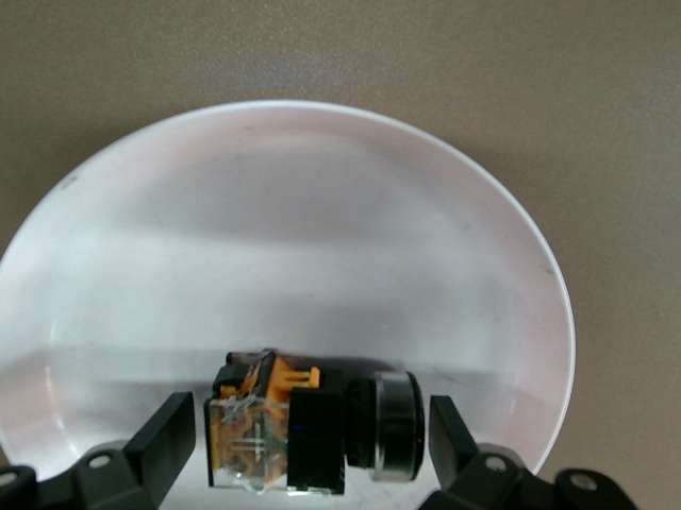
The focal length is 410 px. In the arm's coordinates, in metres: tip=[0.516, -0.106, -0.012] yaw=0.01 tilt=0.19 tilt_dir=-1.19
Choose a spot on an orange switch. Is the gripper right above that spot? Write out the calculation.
Orange switch: pixel (282, 430)
Spot straight below the gripper: (316, 406)
Offset right in the picture ≈ -0.010 m
Offset up in the picture ≈ 0.019 m, ignoring height (the point only appears below the landing spot because of the viewpoint)
Picture right, in the arm's axes = (cos(yaw), sin(yaw)) = (cos(0.01), sin(0.01)) = (1.000, 0.010)
Picture up, in the arm's axes = (-sin(yaw), cos(yaw)) = (-0.010, 1.000)
Move = offset right * picture right + offset up * picture up = -0.010 * (1.000, 0.010) + 0.019 * (-0.010, 1.000) = (-0.010, 0.019) m
New position = tip + move = (0.516, -0.106) + (-0.010, 0.019) = (0.506, -0.087) m
Distance to move = sqrt((-0.010)^2 + 0.019^2) = 0.021 m
Lined up (within 0.02 m)? 0.021 >= 0.02, so no
